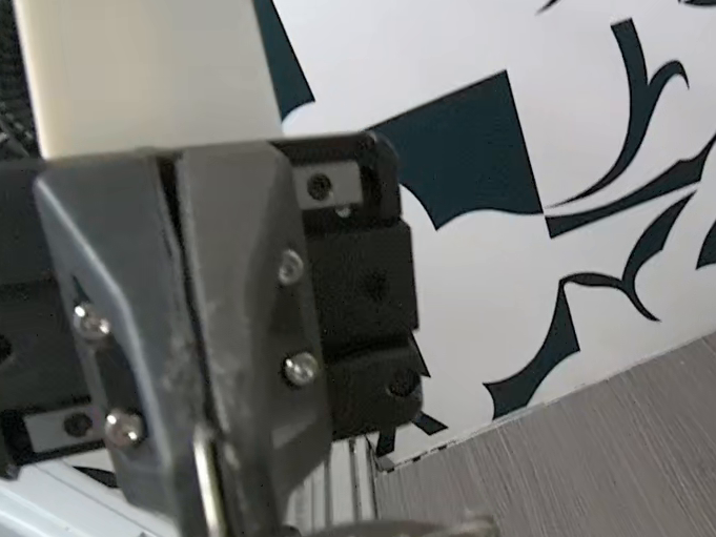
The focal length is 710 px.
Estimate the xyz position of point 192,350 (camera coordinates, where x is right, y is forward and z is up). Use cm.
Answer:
(-2.2, 10.7, -1.2)

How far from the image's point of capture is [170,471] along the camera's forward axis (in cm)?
9.3

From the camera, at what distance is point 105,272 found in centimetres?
12.3

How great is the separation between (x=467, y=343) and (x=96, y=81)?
61.8 cm

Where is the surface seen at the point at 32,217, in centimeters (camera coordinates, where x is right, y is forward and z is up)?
(-6.0, 15.3, 0.8)

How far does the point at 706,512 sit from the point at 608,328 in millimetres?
273

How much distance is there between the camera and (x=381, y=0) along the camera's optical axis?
0.615m

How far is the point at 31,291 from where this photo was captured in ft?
0.527

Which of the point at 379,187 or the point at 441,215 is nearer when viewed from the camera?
the point at 379,187

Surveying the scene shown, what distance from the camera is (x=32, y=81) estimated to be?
16.3cm

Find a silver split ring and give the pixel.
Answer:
[207, 493]

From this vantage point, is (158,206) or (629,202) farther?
(629,202)

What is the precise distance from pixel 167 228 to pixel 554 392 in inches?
27.98

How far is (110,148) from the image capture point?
0.171 m

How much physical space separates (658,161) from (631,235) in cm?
7.6

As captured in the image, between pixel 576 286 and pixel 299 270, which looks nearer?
pixel 299 270

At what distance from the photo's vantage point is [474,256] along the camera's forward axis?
0.709 meters

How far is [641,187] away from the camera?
0.687 m
